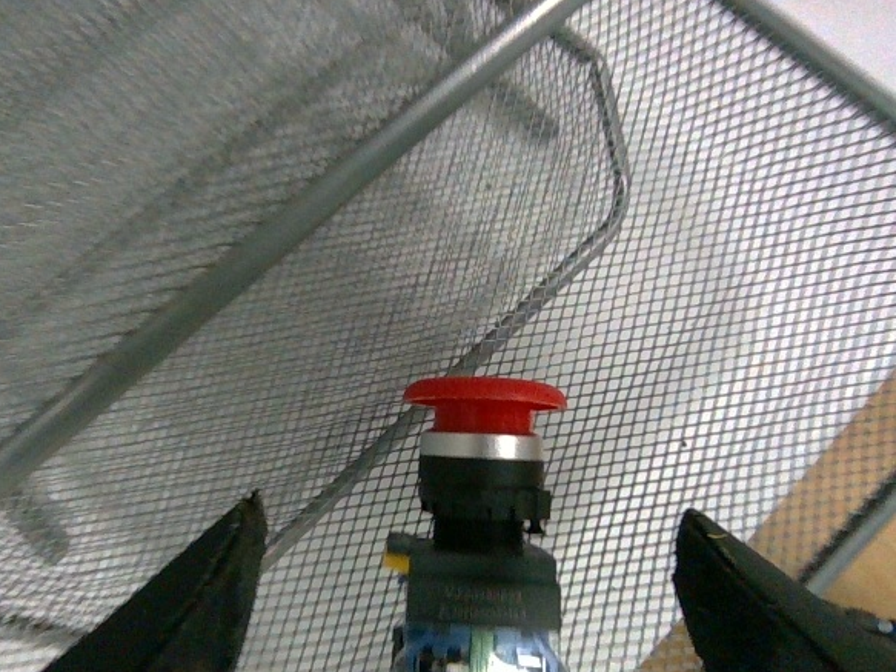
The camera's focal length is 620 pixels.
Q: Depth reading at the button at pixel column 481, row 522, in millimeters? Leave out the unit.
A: 125
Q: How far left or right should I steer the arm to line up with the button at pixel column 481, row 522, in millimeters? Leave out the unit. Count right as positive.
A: 7
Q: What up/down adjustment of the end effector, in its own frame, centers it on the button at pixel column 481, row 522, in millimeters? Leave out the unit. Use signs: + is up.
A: -19
